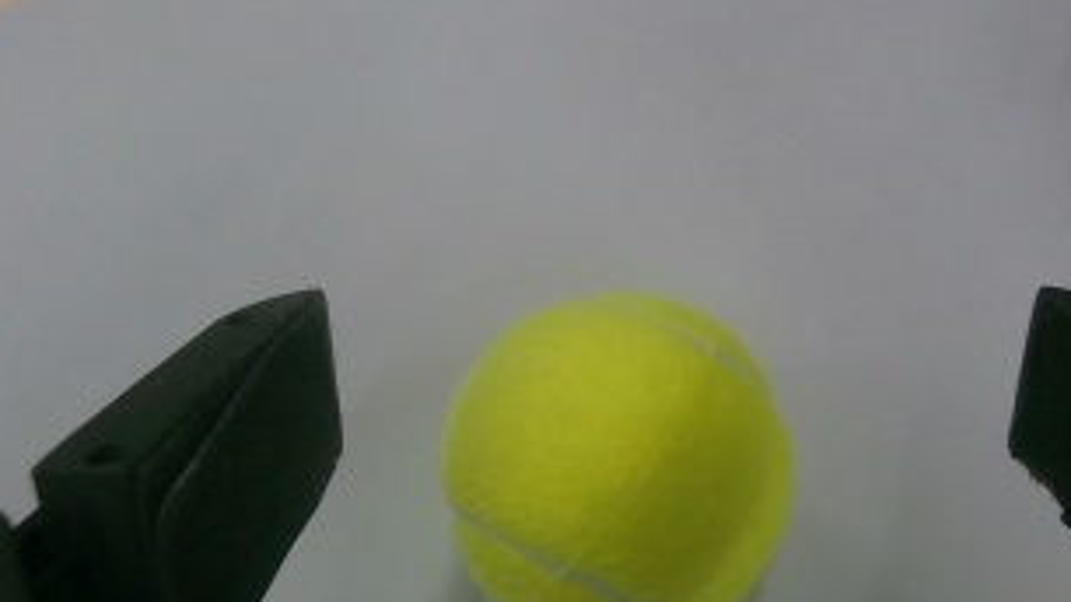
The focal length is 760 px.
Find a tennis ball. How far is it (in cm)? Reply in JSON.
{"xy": [617, 446], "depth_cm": 12.1}
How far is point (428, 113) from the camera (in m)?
0.230
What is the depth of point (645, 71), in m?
0.248
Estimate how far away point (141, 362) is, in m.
0.183
